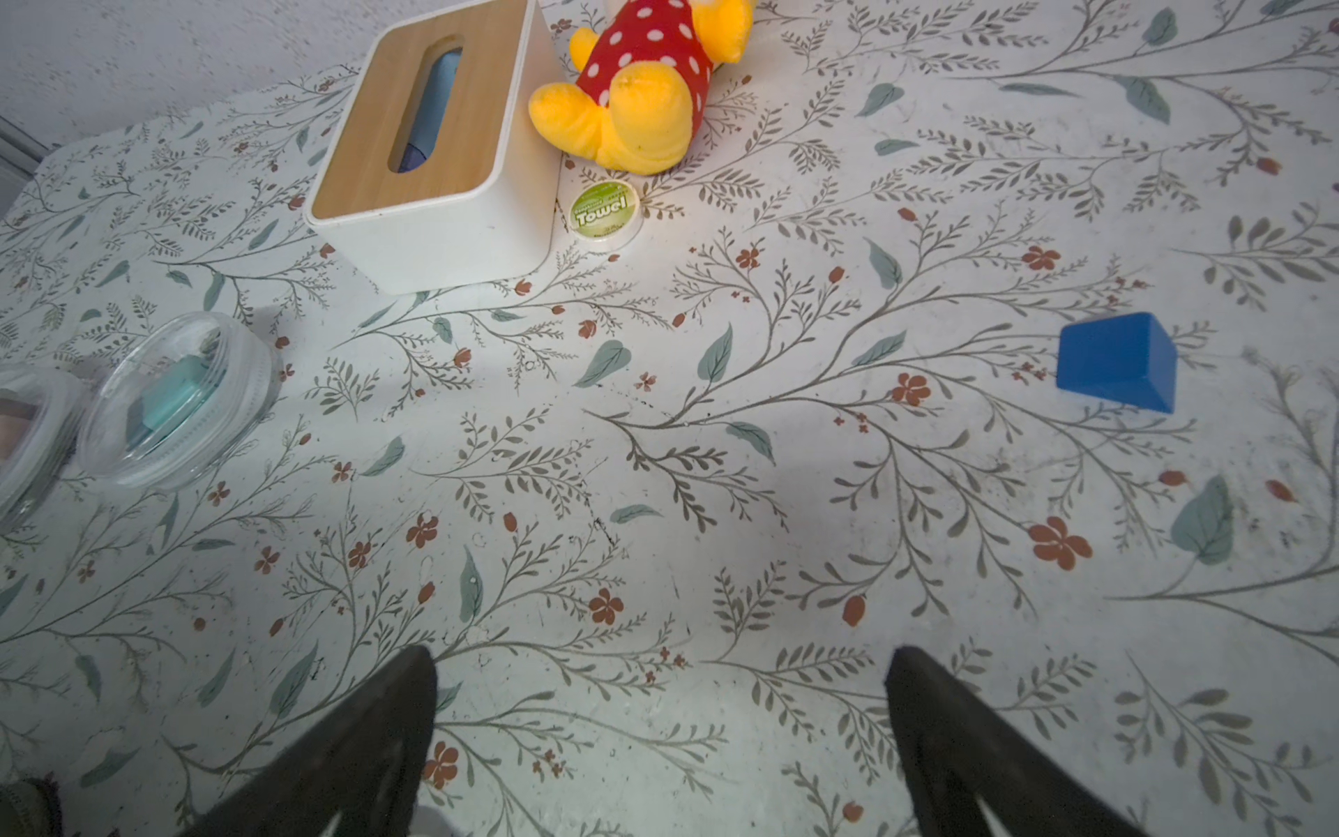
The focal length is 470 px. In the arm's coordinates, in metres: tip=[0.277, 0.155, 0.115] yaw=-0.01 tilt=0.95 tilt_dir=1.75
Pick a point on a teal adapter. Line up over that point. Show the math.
Teal adapter: at (169, 398)
Going straight down, the gripper lands at: (732, 670)
Offset right in the image ≈ -0.305 m
Offset up in the image ≈ 0.126 m
Image right, in the arm's axes = (cos(yaw), sin(yaw)) = (cos(-0.01), sin(-0.01)) = (1.000, -0.010)
Image up, in the arm's axes = (-sin(yaw), cos(yaw)) = (0.010, 1.000)
Move = offset right × image right + offset up × image up = -0.305 × (1.000, -0.010) + 0.126 × (0.010, 1.000) = (-0.304, 0.129) m
New position = tip + move = (0.277, 0.155) + (-0.304, 0.129) = (-0.027, 0.284) m
Distance to move = √((-0.304)² + 0.129²) = 0.330 m
Lined up before moving (within 0.02 m)? 0.330 ≥ 0.02, so no
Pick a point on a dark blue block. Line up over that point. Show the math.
Dark blue block: at (1116, 363)
Going straight down, the gripper lands at: (732, 670)
Offset right in the image ≈ 0.162 m
Offset up in the image ≈ 0.104 m
Image right, in the arm's axes = (cos(yaw), sin(yaw)) = (cos(-0.01), sin(-0.01)) = (1.000, -0.010)
Image up, in the arm's axes = (-sin(yaw), cos(yaw)) = (0.010, 1.000)
Move = offset right × image right + offset up × image up = 0.162 × (1.000, -0.010) + 0.104 × (0.010, 1.000) = (0.163, 0.102) m
New position = tip + move = (0.277, 0.155) + (0.163, 0.102) = (0.440, 0.257) m
Distance to move = √(0.163² + 0.102²) = 0.192 m
Lined up before moving (within 0.02 m)? 0.192 ≥ 0.02, so no
